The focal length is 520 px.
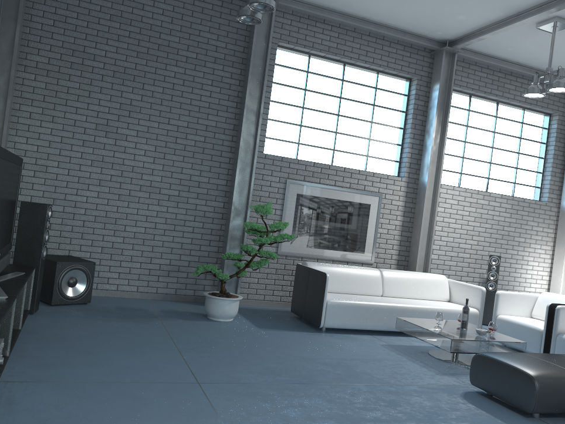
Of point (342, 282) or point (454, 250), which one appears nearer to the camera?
point (342, 282)

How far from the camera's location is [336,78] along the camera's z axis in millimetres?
7384

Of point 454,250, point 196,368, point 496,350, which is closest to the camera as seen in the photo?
point 196,368

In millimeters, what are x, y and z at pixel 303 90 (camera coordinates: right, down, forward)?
(284, -1687, 7226)

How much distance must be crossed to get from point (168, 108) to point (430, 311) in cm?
400

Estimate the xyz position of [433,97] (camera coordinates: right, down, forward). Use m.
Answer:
(2.17, -1.64, 7.54)

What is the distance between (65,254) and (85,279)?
659 mm

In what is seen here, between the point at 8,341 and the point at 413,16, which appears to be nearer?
the point at 8,341

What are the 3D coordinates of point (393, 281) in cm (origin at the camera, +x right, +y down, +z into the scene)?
(144, 89, 672)

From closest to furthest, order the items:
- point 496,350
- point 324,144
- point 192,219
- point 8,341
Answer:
point 8,341, point 496,350, point 192,219, point 324,144

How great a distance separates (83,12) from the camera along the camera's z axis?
19.7 ft

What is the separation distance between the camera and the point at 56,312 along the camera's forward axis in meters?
5.08

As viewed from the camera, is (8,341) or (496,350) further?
(496,350)

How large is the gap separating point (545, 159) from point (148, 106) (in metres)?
6.55

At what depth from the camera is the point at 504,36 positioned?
7.07 m

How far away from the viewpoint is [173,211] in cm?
645

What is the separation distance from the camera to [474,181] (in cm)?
835

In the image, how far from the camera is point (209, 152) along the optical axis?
658 cm

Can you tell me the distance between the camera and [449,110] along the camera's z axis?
7.52m

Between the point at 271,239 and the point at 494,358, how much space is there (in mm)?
2452

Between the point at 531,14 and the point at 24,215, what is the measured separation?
5965 mm

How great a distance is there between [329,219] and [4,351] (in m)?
4.68

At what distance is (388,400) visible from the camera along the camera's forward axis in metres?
3.73
